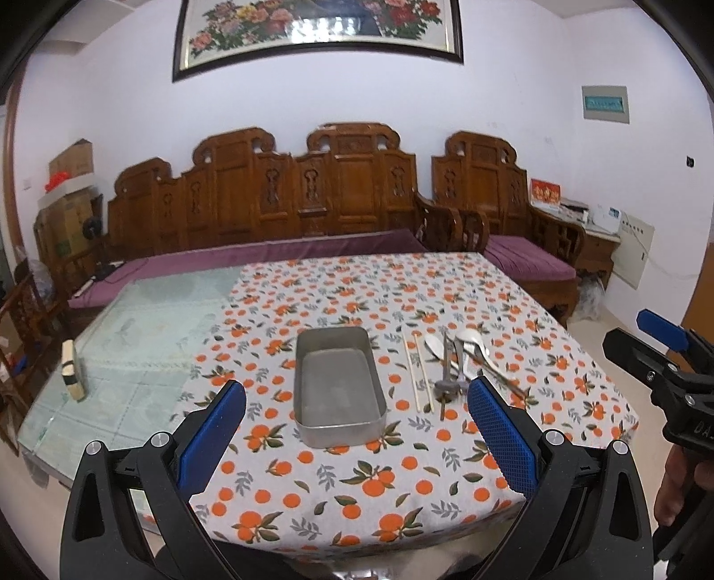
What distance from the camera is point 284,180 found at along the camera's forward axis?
1.38 m

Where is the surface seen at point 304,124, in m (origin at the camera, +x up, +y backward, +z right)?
(1.013, -1.290, -0.294)

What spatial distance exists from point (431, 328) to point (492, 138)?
152.3 centimetres

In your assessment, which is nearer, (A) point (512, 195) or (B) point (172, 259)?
(B) point (172, 259)

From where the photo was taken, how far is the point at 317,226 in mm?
1466

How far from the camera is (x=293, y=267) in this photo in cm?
84.4

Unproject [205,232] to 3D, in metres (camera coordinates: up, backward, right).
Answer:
(0.424, -1.410, -0.891)

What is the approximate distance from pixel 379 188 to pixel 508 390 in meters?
1.31

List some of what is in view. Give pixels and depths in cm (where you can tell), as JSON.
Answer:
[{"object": "empty metal tray", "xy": [337, 387], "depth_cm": 43.1}, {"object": "small block", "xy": [72, 370]}, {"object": "carved wooden sofa", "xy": [312, 214], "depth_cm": 144.5}, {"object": "orange-print tablecloth", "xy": [401, 473], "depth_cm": 30.0}]

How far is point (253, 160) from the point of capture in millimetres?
1324

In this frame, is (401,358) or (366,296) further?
(366,296)

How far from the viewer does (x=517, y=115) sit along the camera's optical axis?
127.6 cm

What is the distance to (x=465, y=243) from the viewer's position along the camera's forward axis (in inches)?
46.92

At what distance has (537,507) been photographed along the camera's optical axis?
0.04 meters

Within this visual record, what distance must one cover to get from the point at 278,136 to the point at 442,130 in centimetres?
95.9

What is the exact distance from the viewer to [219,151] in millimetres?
1270

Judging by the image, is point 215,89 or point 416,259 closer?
point 416,259

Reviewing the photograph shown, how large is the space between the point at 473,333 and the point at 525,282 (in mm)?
774
